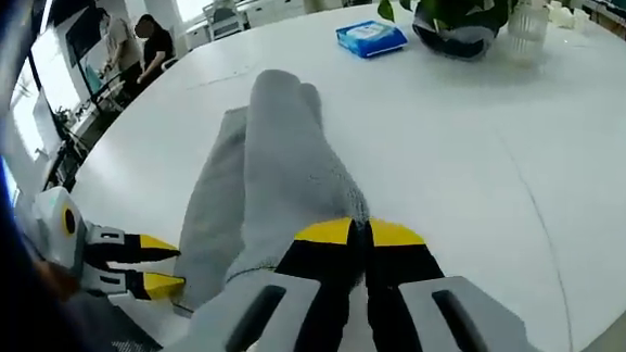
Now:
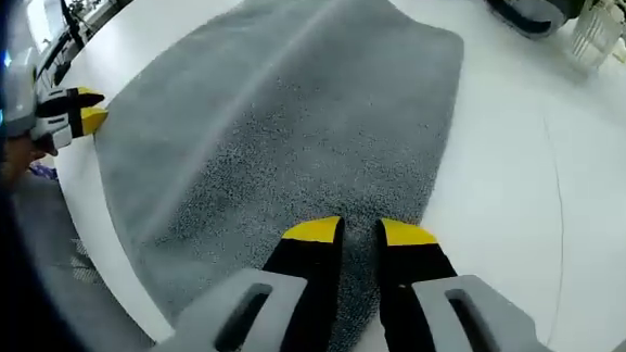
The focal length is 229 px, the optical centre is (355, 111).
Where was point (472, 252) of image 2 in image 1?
[459, 248]
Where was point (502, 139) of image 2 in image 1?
[462, 159]
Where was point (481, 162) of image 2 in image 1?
[447, 183]
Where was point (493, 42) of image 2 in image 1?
[439, 81]
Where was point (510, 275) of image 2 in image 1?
[501, 254]
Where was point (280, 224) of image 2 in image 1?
hidden
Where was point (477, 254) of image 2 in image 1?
[465, 248]
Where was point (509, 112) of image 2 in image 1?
[463, 136]
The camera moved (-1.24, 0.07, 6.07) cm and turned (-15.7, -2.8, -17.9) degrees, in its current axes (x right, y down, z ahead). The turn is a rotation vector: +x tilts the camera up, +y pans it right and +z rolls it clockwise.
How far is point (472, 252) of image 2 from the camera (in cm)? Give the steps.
Match in image 1: (459, 248)
Lens distortion: too large to triangulate
Depth ≈ 10.8 cm
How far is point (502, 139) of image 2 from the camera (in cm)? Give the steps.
Match in image 1: (462, 159)
Lens distortion: too large to triangulate
Depth ≈ 16.2 cm
